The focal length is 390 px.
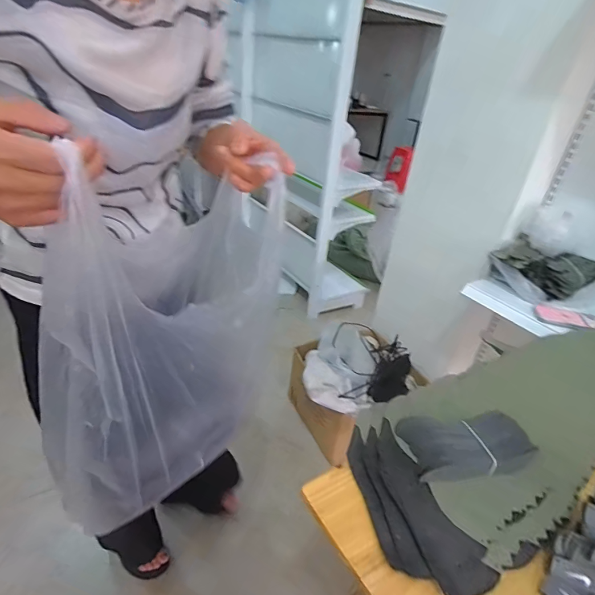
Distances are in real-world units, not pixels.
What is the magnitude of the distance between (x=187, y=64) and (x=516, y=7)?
1182 mm

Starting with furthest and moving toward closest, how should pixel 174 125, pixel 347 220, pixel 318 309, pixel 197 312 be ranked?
pixel 318 309 > pixel 347 220 > pixel 174 125 > pixel 197 312

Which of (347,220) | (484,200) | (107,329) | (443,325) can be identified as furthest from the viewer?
(347,220)

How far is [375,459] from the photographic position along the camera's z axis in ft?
1.949

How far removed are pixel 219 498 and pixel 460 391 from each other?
2.994ft

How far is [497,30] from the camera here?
4.264 feet

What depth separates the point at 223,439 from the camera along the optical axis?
2.024 feet

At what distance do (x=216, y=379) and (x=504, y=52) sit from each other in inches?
55.36

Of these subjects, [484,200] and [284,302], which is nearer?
[484,200]

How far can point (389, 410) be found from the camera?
664 mm

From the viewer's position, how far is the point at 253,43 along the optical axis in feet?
8.077

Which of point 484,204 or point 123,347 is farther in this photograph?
point 484,204

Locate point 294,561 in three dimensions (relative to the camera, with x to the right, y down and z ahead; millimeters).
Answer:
(-10, 885, 1265)

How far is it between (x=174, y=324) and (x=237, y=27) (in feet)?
8.383

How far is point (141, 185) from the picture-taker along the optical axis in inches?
24.51

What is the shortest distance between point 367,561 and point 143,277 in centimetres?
47.2

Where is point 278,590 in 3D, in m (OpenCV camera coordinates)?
(-0.061, 0.950, 1.221)

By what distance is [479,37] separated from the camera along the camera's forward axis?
4.496 feet

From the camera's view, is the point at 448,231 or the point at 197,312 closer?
the point at 197,312

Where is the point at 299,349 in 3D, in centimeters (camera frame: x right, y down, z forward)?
(1.0, 22.3, 166.1)

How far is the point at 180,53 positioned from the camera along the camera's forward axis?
0.568 meters

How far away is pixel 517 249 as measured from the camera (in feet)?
4.253

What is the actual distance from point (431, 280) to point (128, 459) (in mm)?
1493
